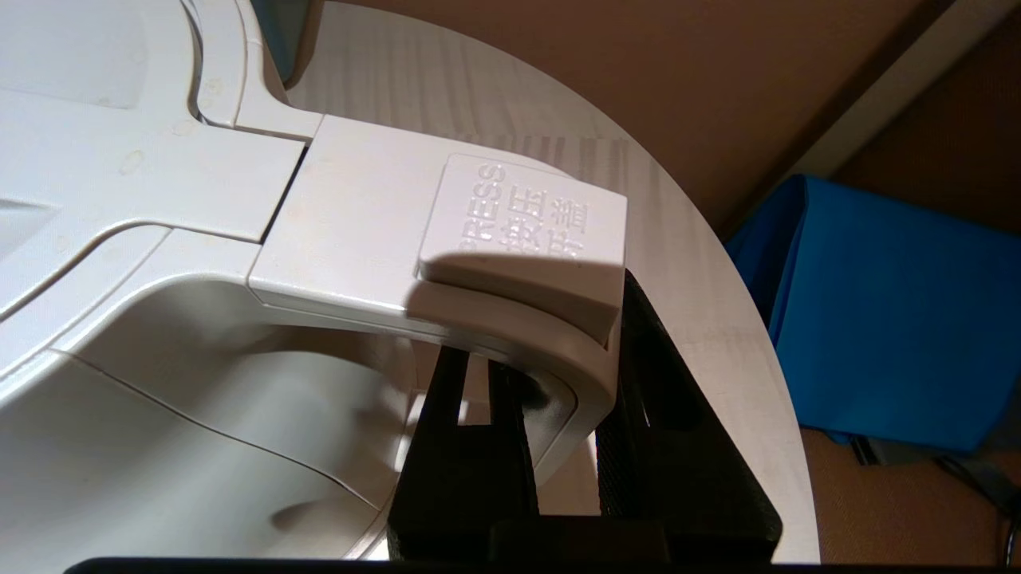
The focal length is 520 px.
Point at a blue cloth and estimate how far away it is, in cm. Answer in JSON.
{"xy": [884, 281], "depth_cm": 46.6}
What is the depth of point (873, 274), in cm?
46.5
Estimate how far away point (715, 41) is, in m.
0.400
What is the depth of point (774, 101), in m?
0.462
